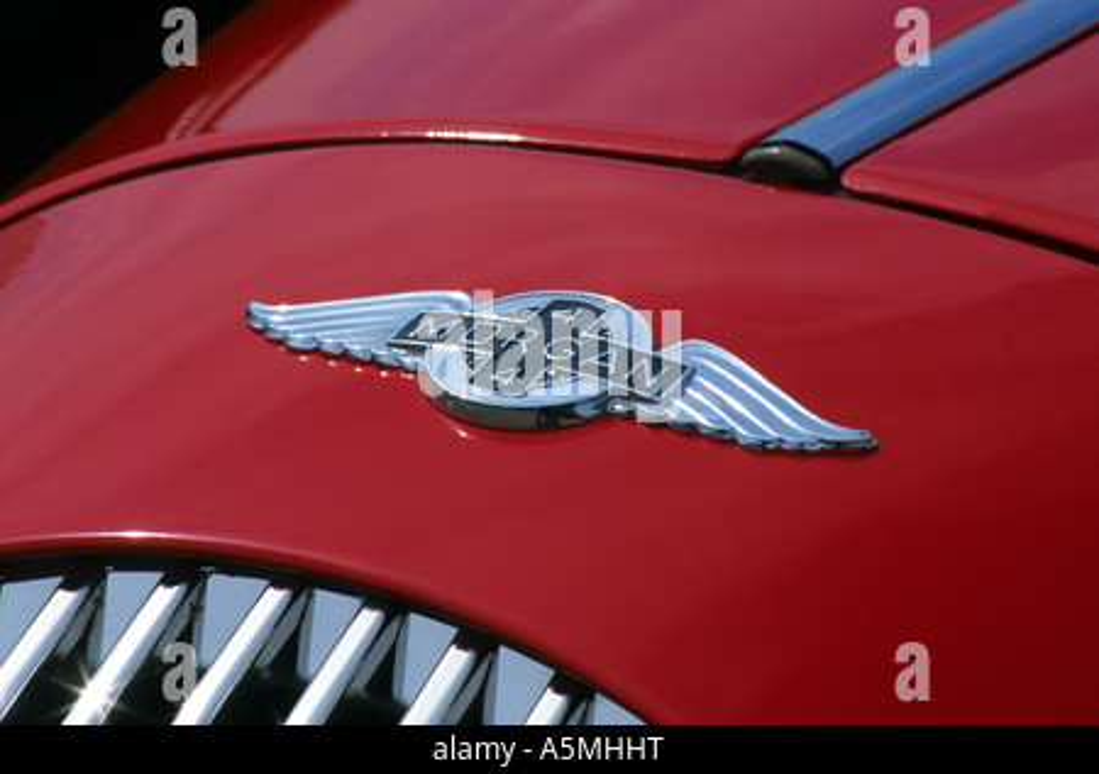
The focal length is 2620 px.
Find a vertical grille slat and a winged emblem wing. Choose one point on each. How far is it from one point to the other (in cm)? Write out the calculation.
Vertical grille slat: at (128, 653), depth: about 61.8 cm
Winged emblem wing: at (738, 406), depth: about 62.4 cm
Gap across the image: about 15.6 cm
Depth gap = 62.4 - 61.8 = 0.6 cm
Total distance = sqrt(gap across the image^2 + depth gap^2) = sqrt(15.6^2 + 0.6^2) = 15.6 cm
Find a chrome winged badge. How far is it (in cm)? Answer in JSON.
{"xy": [555, 365], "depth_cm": 64.3}
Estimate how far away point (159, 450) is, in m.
0.649
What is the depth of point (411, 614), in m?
0.604
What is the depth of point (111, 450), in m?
0.655
